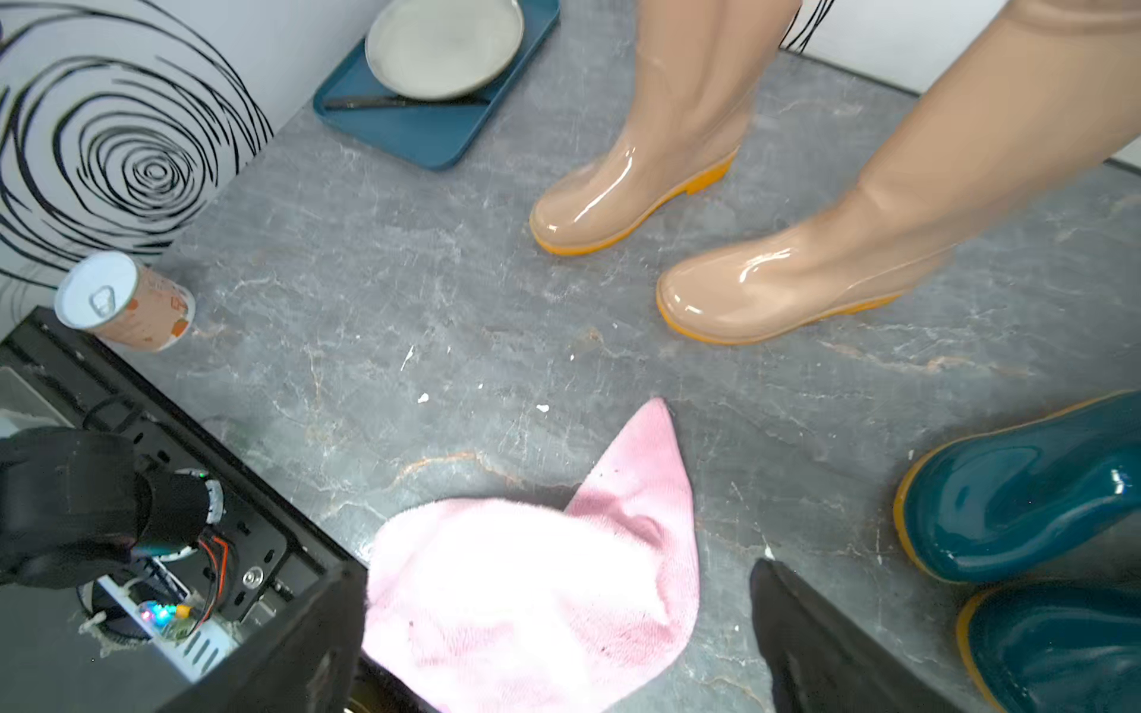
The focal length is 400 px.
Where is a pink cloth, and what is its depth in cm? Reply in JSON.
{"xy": [532, 607], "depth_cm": 31.2}
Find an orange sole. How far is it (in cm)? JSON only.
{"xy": [695, 184], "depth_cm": 43.1}
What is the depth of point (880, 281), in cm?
33.3
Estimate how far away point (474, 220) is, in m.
0.450
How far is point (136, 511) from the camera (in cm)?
28.5
